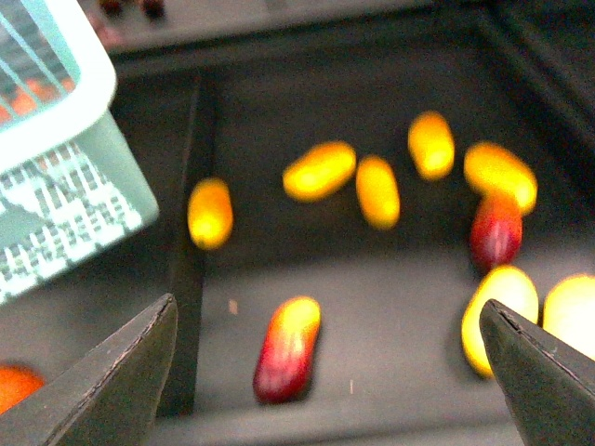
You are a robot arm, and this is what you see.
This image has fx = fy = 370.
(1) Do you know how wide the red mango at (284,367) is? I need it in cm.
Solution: 6 cm
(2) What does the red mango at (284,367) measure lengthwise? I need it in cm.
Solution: 13 cm
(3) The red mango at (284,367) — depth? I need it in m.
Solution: 0.40 m
